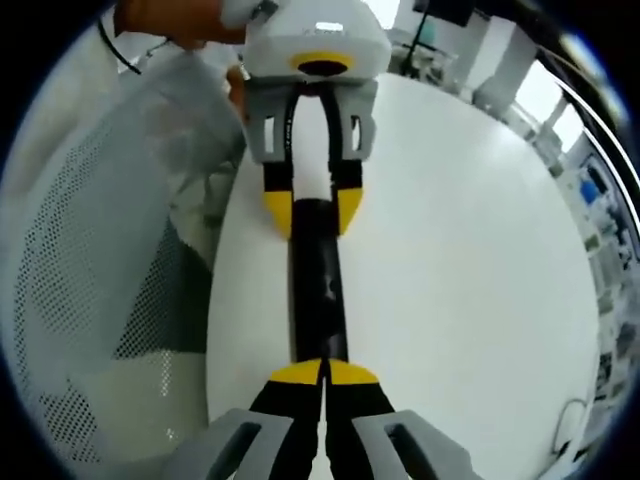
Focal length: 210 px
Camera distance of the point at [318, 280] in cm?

About 15.9 centimetres

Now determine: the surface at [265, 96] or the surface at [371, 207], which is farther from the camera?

The surface at [371, 207]

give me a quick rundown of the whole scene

A fisheye view looks over a white table with a rounded edge, where a long black object sits between two grey, black and yellow grippers. A grey mesh bin stands to the left of the table, and a hand is partly visible by the far gripper. The background is a bright, cluttered room with windows and lots of equipment or supplies along the right side.

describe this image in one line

Two grippers with yellow-tipped fingers are at opposite ends of a long black object on a white table, next to a grey mesh bin.

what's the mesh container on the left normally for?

Holding trash or loose items

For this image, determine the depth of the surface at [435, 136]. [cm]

About 30.4 centimetres

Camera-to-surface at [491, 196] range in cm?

About 25.9 centimetres

